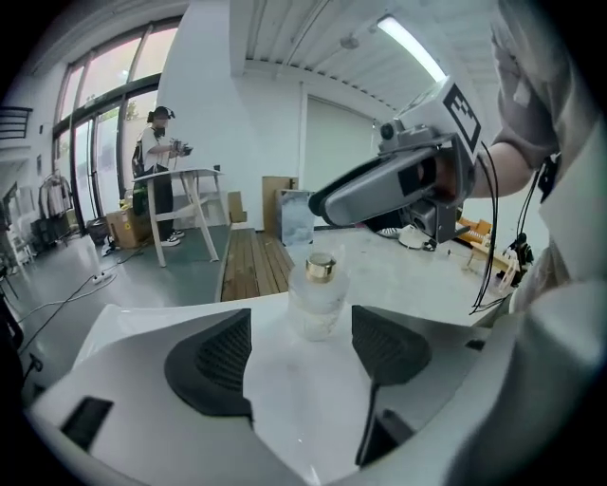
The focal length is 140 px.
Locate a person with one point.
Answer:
(160,157)

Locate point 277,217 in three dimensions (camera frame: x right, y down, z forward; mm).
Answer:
(-403, -368, 2173)

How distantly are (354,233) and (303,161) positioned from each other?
169.1 centimetres

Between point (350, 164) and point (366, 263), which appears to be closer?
point (366, 263)

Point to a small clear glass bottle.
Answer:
(316, 296)

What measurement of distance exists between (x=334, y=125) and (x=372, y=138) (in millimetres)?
1062

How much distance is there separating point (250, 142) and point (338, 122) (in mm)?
1719

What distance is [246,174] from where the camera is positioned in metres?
1.984

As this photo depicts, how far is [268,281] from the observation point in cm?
110.7

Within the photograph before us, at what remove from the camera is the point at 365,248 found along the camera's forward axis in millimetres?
2258

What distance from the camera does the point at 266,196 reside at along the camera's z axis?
7.284 feet

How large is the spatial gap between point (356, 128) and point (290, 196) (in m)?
2.237

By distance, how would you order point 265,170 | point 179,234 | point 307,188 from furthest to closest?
point 307,188, point 265,170, point 179,234

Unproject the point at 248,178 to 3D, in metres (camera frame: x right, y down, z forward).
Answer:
(-0.842, -0.971, 2.029)

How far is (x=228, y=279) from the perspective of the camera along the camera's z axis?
104.7cm

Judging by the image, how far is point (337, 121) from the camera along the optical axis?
2238 mm

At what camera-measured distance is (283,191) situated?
6.055 ft

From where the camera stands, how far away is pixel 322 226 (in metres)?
2.873

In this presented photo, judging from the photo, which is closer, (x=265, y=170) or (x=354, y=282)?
(x=354, y=282)
